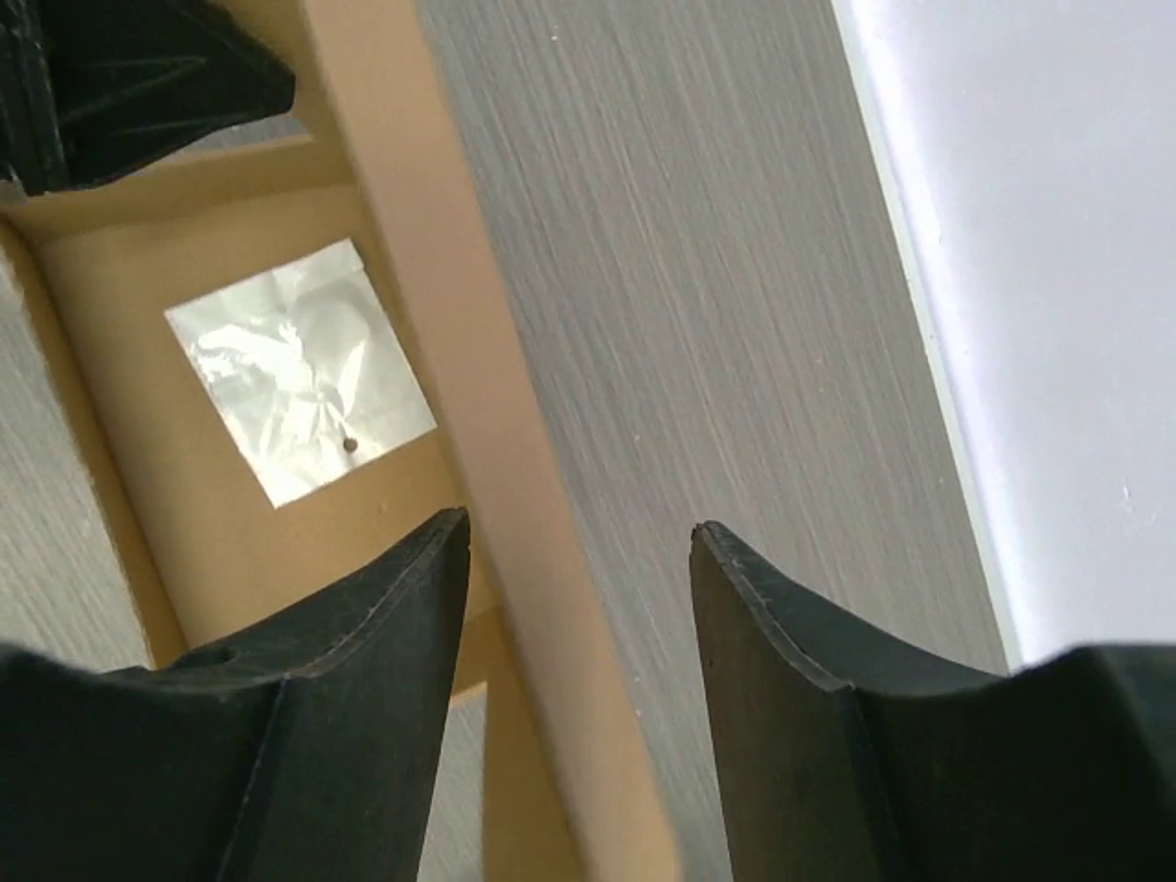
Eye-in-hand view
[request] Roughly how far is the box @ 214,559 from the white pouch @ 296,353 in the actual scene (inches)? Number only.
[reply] 4.3
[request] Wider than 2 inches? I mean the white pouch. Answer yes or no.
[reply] yes
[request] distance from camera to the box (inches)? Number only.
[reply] 13.7
